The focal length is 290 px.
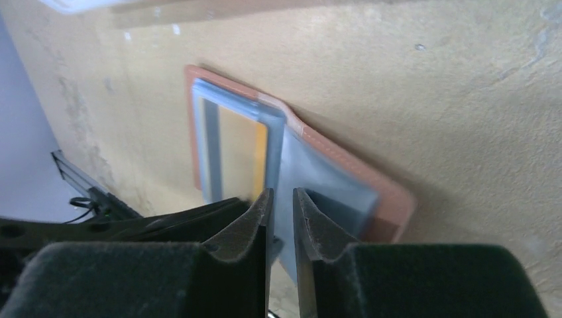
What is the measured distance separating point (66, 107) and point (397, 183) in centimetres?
47.9

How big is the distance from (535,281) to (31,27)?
552 millimetres

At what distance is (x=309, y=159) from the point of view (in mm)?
150

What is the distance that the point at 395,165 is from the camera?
12.7 centimetres

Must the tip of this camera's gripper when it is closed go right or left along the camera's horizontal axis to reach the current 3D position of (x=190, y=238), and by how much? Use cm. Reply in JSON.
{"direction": "left", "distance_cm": 5.3}

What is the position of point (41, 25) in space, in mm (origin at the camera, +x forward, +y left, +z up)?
(346, 298, 168)

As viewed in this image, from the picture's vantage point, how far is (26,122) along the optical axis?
0.545 metres

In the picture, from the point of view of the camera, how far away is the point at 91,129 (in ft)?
1.252

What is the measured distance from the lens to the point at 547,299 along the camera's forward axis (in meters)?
0.109

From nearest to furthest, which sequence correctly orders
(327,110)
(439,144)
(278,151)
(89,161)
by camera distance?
(439,144), (327,110), (278,151), (89,161)

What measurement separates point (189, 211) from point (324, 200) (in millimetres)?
78

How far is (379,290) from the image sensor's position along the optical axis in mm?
31

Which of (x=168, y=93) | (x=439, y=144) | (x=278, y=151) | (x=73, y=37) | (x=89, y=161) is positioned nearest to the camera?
(x=439, y=144)

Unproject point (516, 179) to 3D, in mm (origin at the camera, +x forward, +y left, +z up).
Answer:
(100, -81, -6)

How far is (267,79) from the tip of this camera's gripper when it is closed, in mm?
61

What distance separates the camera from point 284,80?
0.483 feet

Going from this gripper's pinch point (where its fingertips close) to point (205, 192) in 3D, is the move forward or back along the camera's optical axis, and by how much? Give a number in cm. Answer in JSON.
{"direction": "forward", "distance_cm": 8.5}

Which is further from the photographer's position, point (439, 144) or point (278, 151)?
point (278, 151)

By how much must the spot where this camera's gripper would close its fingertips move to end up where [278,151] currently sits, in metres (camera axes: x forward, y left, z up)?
(0.014, 0.003, 0.022)

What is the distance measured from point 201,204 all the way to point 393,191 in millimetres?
187

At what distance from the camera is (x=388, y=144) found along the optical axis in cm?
12.5

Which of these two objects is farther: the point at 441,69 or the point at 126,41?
the point at 126,41

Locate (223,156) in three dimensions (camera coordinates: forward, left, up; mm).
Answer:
(200, 44, 5)

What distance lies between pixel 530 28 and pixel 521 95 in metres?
0.019

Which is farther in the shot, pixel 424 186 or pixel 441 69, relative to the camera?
pixel 424 186

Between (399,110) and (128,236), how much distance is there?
140 millimetres

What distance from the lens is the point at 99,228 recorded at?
0.468 ft
